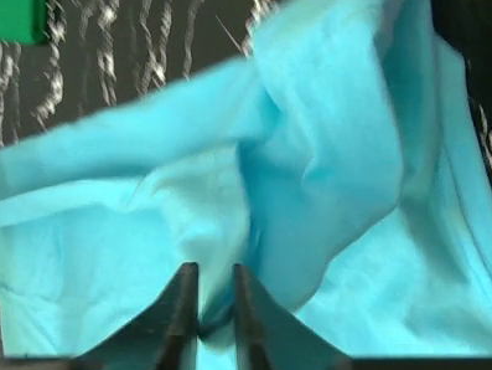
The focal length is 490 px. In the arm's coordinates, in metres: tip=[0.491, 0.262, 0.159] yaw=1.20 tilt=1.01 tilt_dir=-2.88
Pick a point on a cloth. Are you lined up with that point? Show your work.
Cloth: at (316, 162)
Going straight down, the gripper lands at: (351, 238)
Error right in the picture ≈ -0.019 m
Error up in the picture ≈ 0.033 m
Picture right, in the arm's axes = (cos(yaw), sin(yaw)) = (cos(1.20), sin(1.20)) = (0.362, 0.932)
Picture up, in the arm's axes = (-sin(yaw), cos(yaw)) = (-0.932, 0.362)
Move = error right * picture right + error up * picture up = -0.019 * (0.362, 0.932) + 0.033 * (-0.932, 0.362) = (-0.038, -0.006) m
Target = tip + move = (0.491, 0.262) + (-0.038, -0.006) = (0.453, 0.256) m
Length of the move = sqrt((-0.038)^2 + (-0.006)^2) = 0.038 m
Lined up (within 0.02 m)? 0.038 >= 0.02, so no
